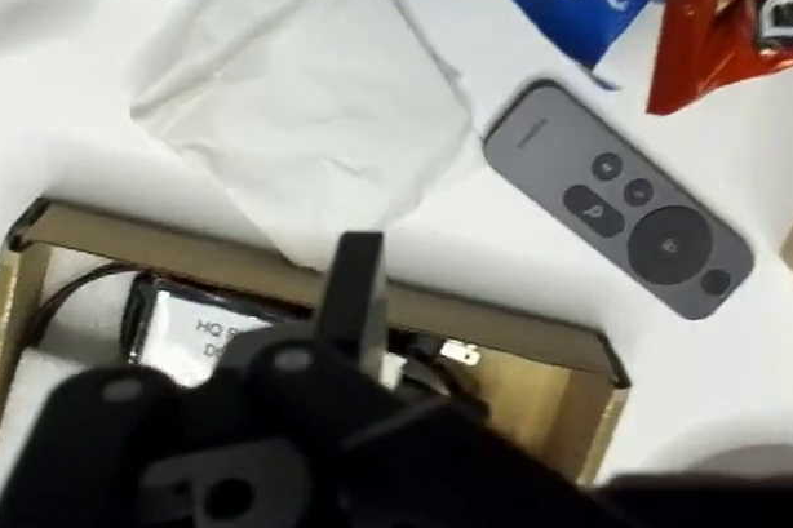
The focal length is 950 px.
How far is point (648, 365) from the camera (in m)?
0.462
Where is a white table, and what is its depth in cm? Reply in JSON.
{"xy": [12, 159], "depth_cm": 39.9}
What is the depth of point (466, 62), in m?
0.403
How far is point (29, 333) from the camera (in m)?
0.410
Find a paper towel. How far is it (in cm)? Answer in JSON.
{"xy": [322, 92], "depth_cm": 39.8}
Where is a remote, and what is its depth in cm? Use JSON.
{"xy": [619, 196], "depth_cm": 42.3}
